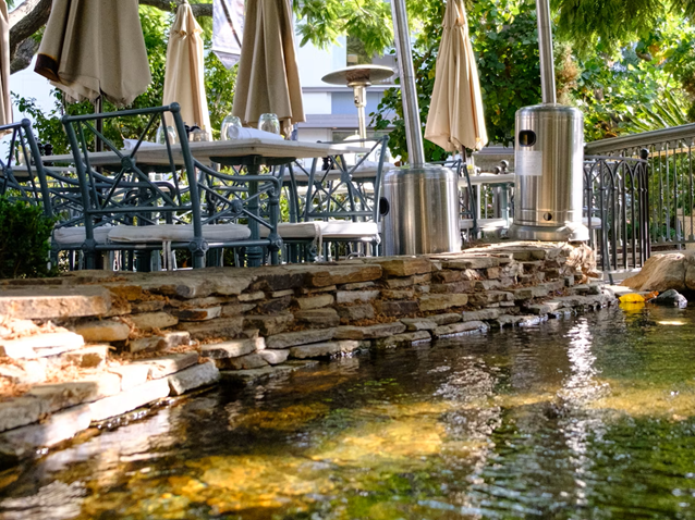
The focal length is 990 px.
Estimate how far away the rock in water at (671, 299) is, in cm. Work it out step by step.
Edge pixels: (650, 299), (687, 304)
Physical size ≈ 29.8 cm
Size in the image = √((687 - 650)² + (304 - 299)²) = 37 px
Distance from the camera = focal length × physical size / size in the image = 990 × 29.8 / 37 = 797.4 cm
